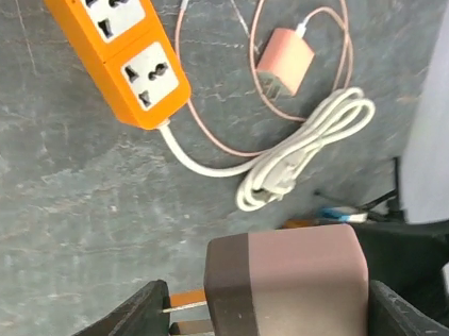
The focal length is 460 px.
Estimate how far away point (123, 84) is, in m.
0.29
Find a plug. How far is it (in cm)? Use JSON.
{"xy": [288, 55], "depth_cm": 40.2}
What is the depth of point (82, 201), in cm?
33.0
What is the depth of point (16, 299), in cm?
31.7
